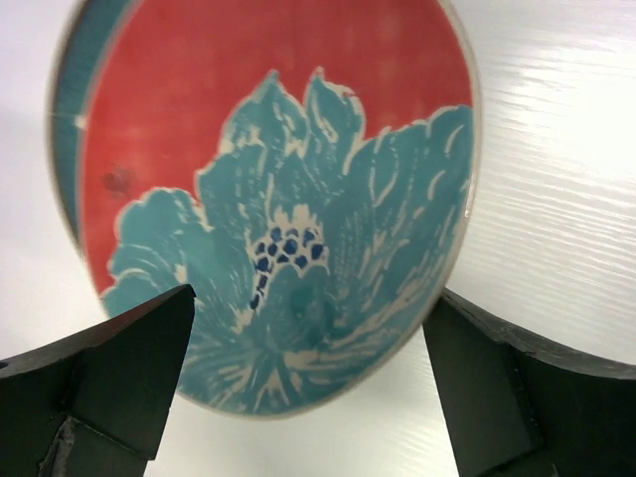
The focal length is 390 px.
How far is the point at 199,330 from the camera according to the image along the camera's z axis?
17.9cm

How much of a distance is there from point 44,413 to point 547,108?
18.8 cm

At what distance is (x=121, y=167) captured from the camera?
0.667ft

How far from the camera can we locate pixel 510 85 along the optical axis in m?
0.162

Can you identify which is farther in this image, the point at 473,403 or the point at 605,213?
the point at 605,213

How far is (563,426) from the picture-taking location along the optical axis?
6.2 centimetres

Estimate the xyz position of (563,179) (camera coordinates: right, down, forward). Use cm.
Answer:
(10.0, -2.6, 16.0)

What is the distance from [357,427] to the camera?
0.210m

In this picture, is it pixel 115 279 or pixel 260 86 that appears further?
pixel 115 279

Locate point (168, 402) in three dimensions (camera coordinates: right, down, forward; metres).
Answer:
(-0.048, 0.051, 0.123)

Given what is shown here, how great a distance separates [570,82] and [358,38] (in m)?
0.087

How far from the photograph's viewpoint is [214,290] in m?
0.182

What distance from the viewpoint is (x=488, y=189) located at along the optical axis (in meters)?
0.171

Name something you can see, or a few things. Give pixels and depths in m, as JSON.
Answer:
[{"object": "red plate", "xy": [268, 149], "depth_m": 0.174}]

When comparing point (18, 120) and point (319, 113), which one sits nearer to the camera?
point (319, 113)

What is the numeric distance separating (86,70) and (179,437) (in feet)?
0.741

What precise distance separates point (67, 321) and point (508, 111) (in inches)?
12.06

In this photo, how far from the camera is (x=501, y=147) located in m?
0.167
